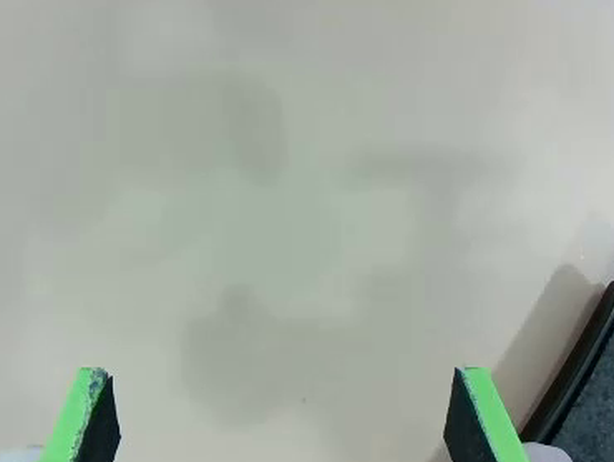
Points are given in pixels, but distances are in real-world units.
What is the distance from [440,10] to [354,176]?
0.10 meters

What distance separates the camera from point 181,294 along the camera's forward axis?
0.807 ft

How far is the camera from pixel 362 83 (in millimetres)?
276

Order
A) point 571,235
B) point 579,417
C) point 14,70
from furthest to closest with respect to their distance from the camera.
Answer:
point 571,235 > point 579,417 > point 14,70

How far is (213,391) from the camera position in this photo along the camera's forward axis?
0.24m

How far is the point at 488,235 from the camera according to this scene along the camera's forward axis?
0.28 meters

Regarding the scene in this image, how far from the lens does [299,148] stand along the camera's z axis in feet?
0.87

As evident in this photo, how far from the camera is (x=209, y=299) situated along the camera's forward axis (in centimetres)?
24.9

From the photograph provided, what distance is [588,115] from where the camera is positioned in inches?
12.10

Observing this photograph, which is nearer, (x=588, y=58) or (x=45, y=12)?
(x=45, y=12)

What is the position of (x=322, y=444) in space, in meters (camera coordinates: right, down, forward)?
(0.008, 0.094, 0.252)

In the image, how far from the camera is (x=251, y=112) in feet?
0.86

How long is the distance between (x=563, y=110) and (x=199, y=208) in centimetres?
20.2

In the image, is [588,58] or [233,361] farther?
[588,58]

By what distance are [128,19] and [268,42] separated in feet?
0.22

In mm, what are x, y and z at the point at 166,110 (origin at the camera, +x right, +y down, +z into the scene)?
(-62, -53, 253)

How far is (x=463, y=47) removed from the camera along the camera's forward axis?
0.960ft

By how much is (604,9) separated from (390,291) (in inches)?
9.02

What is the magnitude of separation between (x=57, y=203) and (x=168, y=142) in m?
0.06

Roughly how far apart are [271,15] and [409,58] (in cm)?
7.1

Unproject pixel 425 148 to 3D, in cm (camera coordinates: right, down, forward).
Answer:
(5.7, -3.9, 28.0)

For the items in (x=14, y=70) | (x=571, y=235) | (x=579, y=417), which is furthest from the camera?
(x=571, y=235)

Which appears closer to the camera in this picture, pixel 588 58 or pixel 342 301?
pixel 342 301
